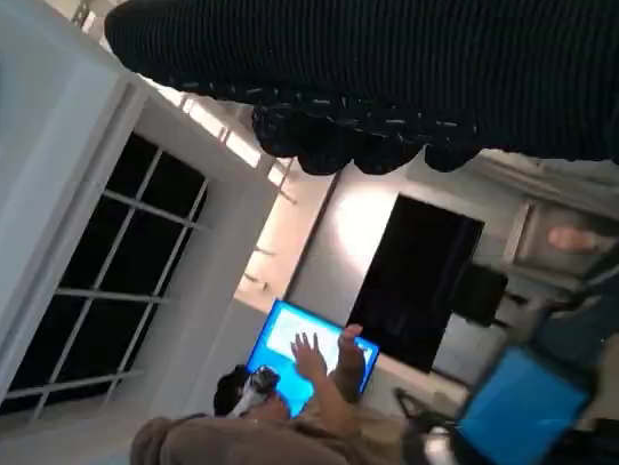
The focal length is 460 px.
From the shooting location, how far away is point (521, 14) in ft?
0.219

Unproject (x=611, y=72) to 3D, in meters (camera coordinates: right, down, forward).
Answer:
(0.044, -0.023, 0.064)

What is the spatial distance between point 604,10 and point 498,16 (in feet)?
0.047

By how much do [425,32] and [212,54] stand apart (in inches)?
1.48

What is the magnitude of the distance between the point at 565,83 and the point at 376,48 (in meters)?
0.029

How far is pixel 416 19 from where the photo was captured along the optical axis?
7.0cm

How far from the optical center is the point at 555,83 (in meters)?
0.067

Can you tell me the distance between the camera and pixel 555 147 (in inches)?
2.80

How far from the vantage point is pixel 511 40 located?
68mm

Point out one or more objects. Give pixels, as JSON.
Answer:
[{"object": "lit screen", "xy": [286, 334]}, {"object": "person", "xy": [304, 435]}]

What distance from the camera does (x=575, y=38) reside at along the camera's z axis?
0.213 feet

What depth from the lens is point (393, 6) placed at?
71mm

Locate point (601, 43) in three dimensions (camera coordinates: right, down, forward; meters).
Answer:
(0.042, -0.027, 0.064)

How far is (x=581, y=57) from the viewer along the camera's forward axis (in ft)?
0.213
